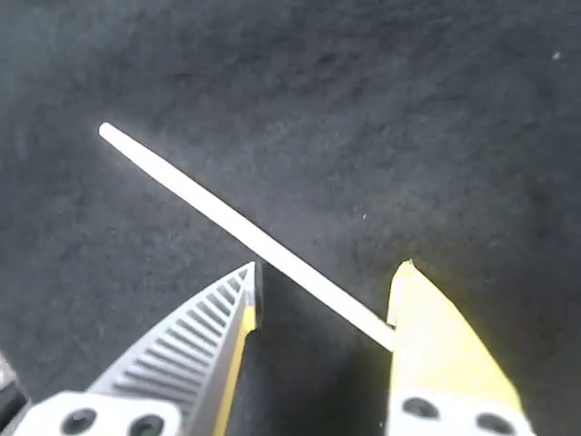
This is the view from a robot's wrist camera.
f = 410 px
Between point <516, 58> and point <25, 212>, how much farther out is the latter? Reply in plain English. Answer: The gap is 2.9 cm.
